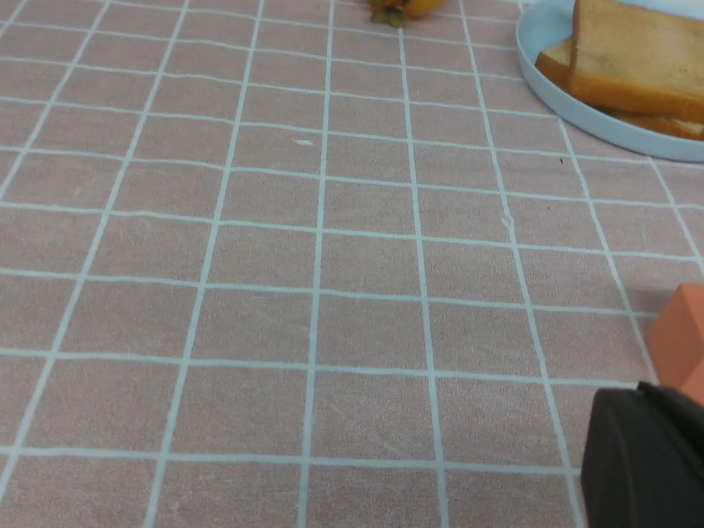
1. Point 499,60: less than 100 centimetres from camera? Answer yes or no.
yes
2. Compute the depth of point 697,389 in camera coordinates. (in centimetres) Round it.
26 centimetres
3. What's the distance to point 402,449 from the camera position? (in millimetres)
243 millimetres
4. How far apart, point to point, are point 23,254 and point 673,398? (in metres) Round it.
0.26 metres
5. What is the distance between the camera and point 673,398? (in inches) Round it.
4 inches
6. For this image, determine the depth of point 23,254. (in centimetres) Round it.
29 centimetres
